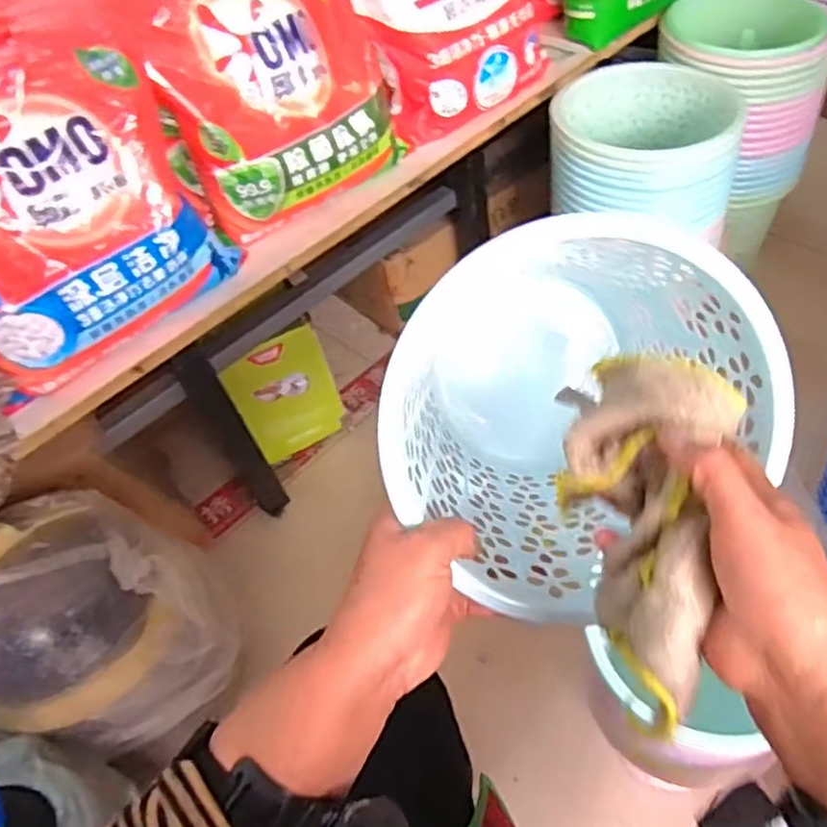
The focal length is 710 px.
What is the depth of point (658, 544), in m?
0.312
